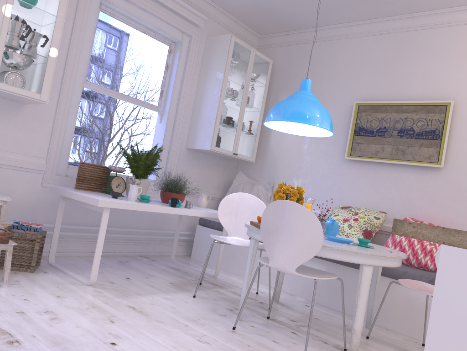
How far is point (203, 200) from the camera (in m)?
4.083
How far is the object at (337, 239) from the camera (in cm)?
275.1
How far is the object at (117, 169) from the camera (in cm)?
356.5
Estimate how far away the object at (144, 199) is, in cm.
333.7
